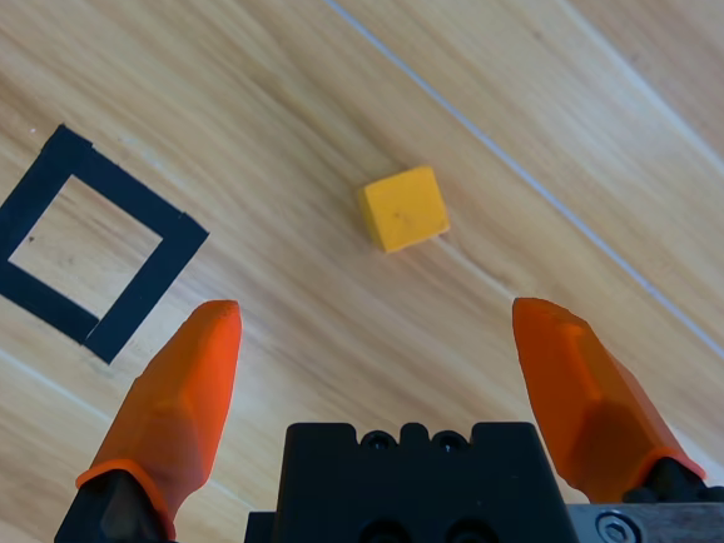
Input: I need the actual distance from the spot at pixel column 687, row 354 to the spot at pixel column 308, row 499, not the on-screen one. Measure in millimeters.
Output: 383
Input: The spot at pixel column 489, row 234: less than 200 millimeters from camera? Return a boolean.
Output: false
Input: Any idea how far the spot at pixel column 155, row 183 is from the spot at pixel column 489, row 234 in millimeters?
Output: 211
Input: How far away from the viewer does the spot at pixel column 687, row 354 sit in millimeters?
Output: 359
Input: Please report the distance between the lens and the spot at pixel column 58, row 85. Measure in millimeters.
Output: 279
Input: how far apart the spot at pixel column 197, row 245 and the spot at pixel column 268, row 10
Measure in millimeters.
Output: 146
